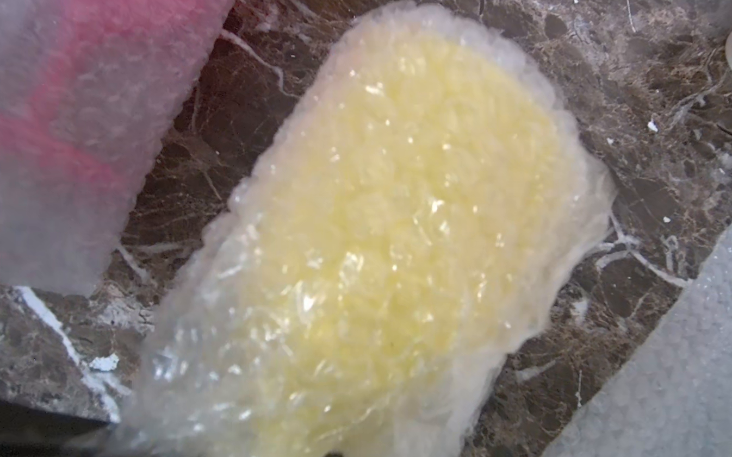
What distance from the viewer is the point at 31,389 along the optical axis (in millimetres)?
185

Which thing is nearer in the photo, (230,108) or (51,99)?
(51,99)

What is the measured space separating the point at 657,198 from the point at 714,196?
0.125 feet

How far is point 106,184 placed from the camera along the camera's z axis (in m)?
0.168

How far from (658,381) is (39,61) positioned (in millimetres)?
293

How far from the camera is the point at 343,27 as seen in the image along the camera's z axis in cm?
23.4

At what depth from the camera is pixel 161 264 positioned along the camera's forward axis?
0.651 feet

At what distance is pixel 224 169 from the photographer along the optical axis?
21.1cm

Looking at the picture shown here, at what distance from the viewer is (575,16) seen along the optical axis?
9.19 inches

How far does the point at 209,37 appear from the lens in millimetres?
198

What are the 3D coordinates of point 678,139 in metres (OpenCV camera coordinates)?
(0.195, -0.052, 0.208)

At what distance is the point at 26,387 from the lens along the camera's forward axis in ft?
0.609

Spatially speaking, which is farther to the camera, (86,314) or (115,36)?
(86,314)

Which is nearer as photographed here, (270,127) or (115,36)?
(115,36)

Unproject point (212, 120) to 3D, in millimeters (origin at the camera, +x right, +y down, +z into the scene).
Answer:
(-82, -54, 220)

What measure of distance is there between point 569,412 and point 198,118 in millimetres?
246

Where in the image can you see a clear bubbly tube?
(406, 218)

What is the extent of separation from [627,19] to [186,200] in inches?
11.47
